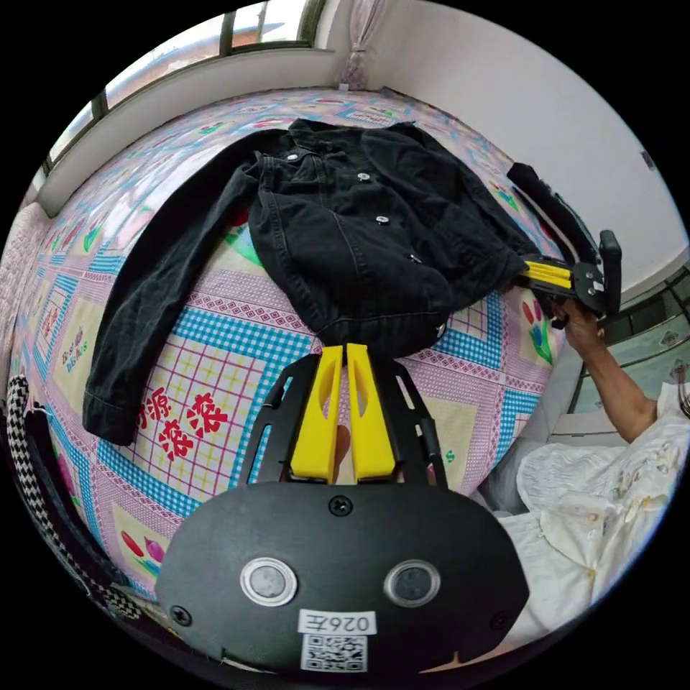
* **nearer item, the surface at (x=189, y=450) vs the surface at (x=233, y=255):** surface at (x=189, y=450)
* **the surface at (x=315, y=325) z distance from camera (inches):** 8.4
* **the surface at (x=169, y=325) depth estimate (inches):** 7.8
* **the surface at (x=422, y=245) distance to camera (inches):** 10.3
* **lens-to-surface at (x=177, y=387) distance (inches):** 7.3
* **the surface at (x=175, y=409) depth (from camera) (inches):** 7.1
